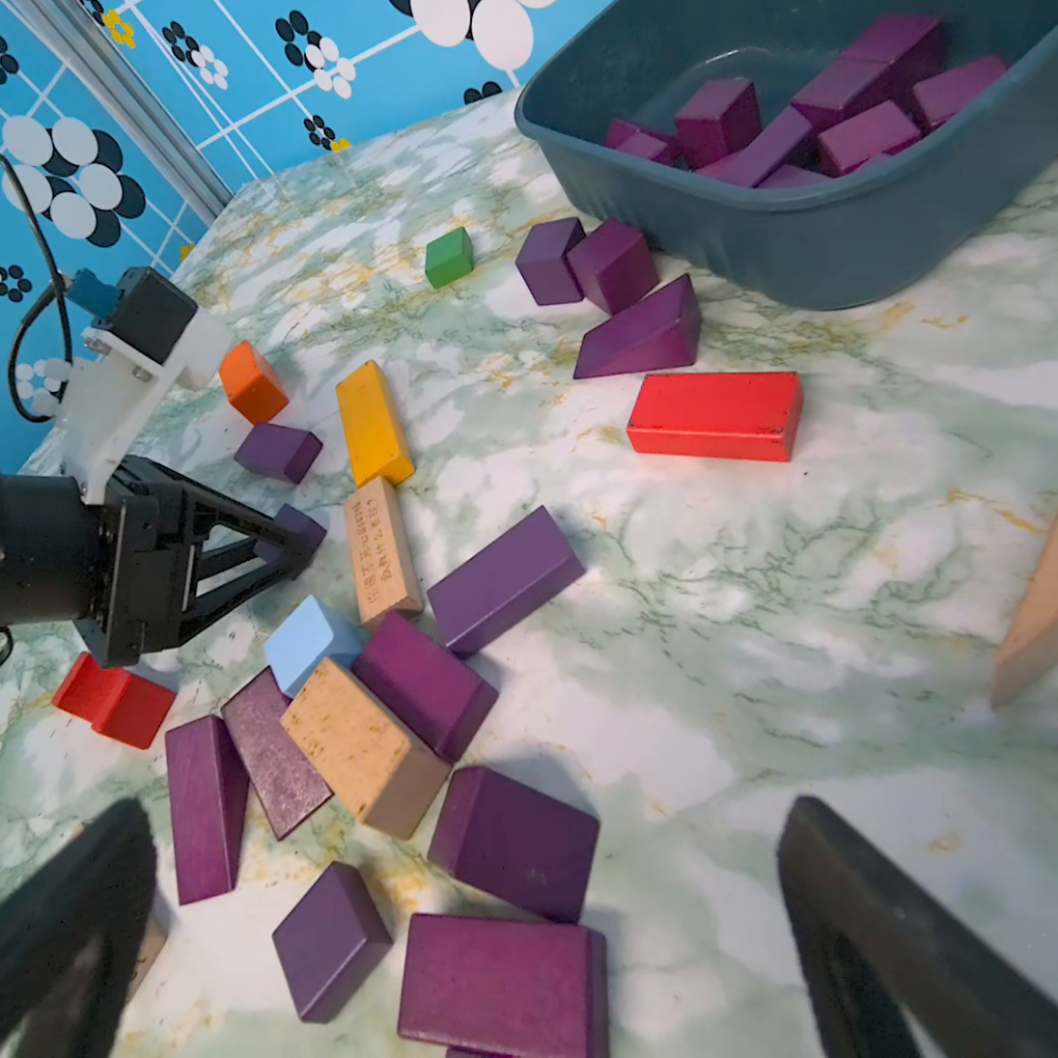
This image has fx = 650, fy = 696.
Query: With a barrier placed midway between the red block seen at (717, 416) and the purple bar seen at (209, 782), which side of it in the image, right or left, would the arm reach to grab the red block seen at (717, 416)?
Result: Right
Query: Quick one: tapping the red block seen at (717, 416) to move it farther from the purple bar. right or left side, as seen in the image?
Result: Left
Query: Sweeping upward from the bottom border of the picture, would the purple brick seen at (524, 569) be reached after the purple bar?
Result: Yes
